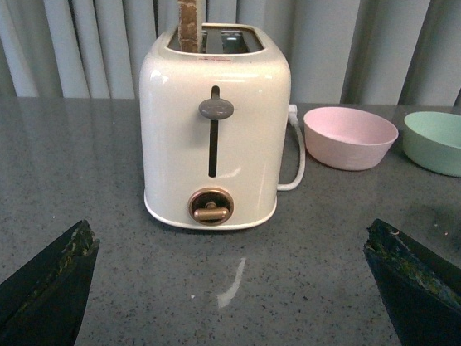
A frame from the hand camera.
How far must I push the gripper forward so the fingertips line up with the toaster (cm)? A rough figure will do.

13 centimeters.

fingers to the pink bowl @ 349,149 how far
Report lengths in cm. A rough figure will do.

34 centimeters.

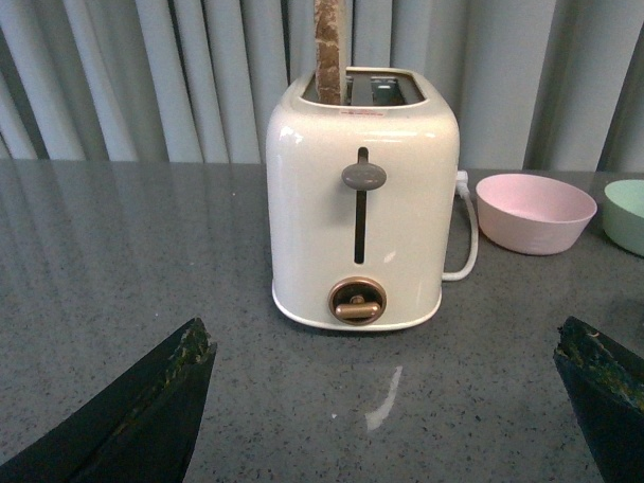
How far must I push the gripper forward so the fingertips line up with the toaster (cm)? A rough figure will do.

13 centimeters.

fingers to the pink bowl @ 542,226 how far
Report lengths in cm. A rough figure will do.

34 centimeters.

